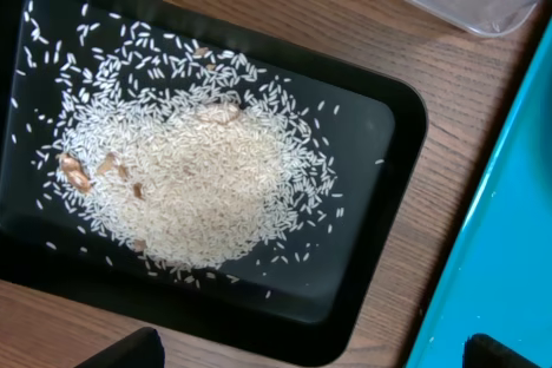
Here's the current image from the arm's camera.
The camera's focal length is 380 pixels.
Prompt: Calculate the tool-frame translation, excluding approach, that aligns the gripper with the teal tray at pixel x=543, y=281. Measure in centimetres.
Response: right 16.4; down 9.2

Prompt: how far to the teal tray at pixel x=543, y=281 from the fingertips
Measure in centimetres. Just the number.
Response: 24.3

